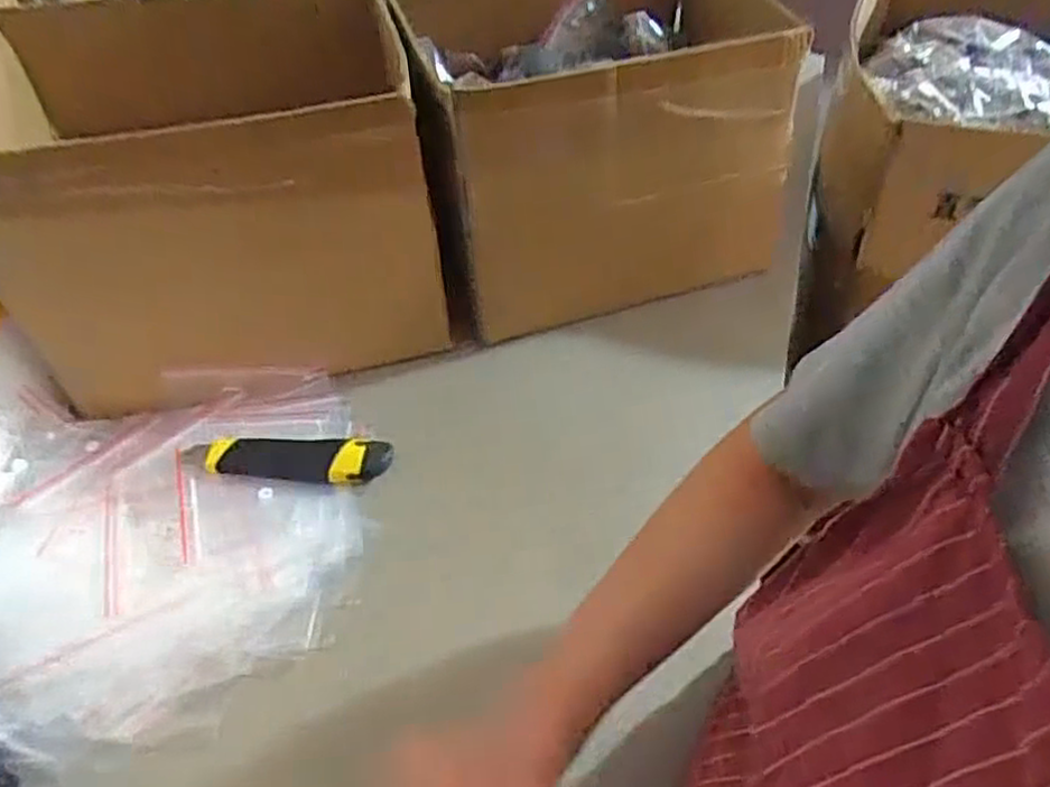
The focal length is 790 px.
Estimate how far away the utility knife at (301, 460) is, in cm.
62.5
